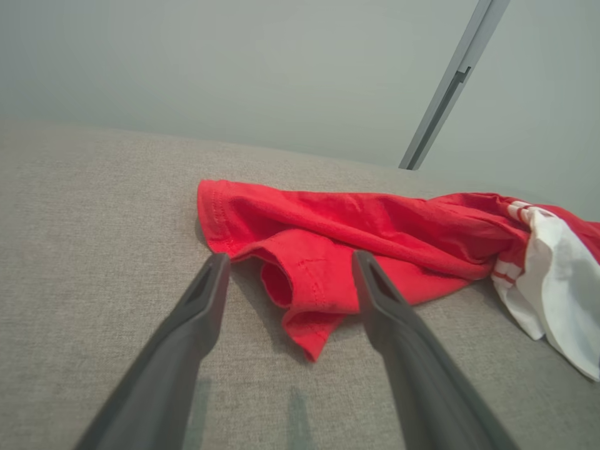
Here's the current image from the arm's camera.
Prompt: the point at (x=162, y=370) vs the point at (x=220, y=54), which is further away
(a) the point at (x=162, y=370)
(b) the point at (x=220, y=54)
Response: (b)

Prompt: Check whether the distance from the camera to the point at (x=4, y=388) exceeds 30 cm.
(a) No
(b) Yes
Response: (a)

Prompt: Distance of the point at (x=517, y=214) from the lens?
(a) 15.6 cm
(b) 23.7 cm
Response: (b)

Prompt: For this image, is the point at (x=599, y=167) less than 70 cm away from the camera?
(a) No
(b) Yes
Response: (a)

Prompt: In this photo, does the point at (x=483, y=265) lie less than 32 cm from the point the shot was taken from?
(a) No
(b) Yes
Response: (b)

